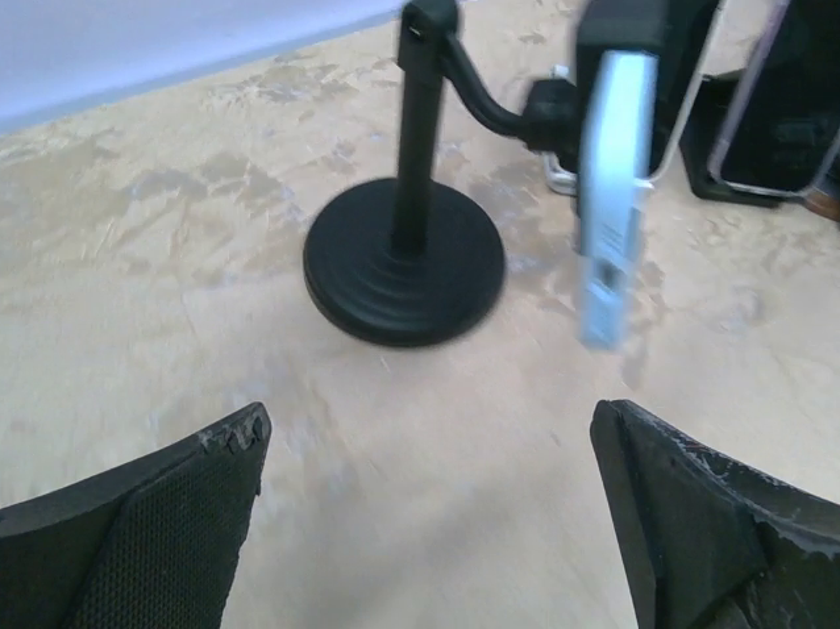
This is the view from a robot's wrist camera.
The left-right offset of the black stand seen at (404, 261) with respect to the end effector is 2.8 cm to the left.
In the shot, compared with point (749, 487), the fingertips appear higher.
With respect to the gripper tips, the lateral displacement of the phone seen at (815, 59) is 20.8 cm to the right.
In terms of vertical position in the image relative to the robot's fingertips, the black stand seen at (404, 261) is further up.
